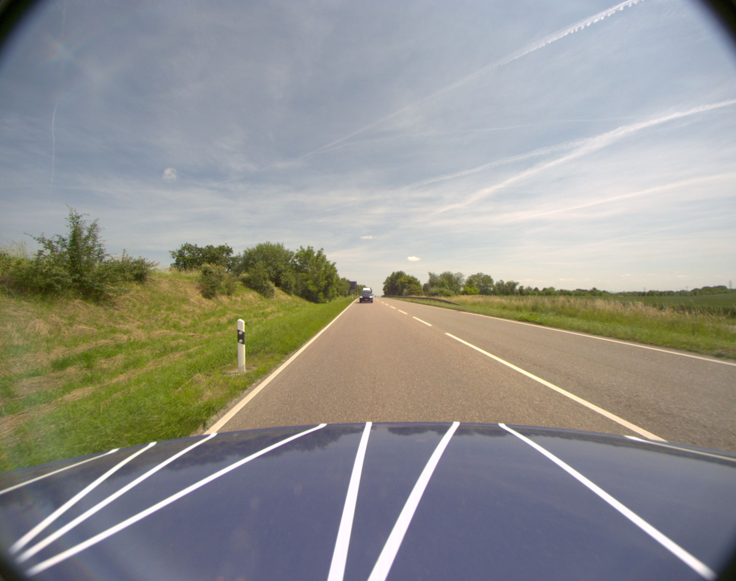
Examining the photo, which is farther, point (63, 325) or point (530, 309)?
point (530, 309)

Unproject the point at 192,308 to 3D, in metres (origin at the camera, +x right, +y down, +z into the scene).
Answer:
(-8.08, 0.70, 11.82)

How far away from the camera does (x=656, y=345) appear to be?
6258mm

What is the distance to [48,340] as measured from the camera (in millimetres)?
6015

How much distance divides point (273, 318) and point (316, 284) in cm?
1828

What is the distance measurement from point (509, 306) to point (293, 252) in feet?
92.0

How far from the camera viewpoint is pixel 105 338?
23.1 feet

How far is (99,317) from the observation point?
7763 mm

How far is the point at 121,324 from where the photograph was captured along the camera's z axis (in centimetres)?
805

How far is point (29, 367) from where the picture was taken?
16.8ft

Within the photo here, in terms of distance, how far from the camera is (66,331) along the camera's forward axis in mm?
6583

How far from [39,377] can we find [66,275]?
4191mm

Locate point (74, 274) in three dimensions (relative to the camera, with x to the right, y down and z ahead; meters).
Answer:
(-8.80, -0.55, 7.72)

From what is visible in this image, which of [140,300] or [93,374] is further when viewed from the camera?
[140,300]

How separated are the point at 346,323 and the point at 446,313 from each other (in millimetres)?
7306

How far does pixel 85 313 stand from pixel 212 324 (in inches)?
162

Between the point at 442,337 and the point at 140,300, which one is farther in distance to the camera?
the point at 140,300

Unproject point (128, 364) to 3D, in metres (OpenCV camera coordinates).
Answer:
(-5.94, 1.75, 6.38)

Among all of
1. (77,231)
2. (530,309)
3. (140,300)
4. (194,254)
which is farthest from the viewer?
(194,254)

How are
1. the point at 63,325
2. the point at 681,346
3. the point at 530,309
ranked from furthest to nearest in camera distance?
the point at 530,309
the point at 63,325
the point at 681,346

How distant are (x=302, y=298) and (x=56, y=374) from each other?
1070 inches

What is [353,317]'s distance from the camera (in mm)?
16761

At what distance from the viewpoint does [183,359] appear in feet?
23.5
